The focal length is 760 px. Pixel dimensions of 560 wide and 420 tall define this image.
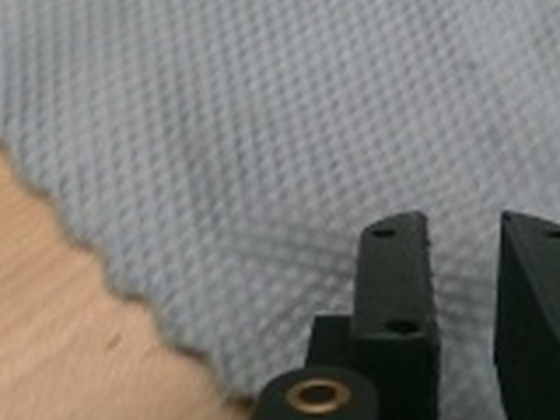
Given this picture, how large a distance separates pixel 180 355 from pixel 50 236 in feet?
0.11

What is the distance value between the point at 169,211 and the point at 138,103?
0.02 metres

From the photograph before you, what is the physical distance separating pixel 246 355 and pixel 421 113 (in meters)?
0.06

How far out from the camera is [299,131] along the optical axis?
0.14 meters

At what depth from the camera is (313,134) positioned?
0.472 ft

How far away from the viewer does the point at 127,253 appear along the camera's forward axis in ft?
0.45

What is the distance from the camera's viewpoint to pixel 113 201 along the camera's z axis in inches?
5.53

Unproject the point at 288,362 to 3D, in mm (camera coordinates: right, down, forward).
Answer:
(2, 22, 111)

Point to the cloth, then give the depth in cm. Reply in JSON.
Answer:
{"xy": [558, 43], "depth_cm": 15.2}

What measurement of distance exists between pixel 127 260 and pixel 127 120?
0.03m

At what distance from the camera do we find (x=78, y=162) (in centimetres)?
14.5

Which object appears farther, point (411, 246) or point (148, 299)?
point (148, 299)

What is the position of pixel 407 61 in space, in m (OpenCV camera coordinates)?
(0.026, -0.030, 0.150)

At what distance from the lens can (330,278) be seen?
120 millimetres

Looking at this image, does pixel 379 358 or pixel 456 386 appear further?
pixel 456 386

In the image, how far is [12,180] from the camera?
147mm

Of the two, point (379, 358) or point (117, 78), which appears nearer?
point (379, 358)

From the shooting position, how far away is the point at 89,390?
12.7 cm
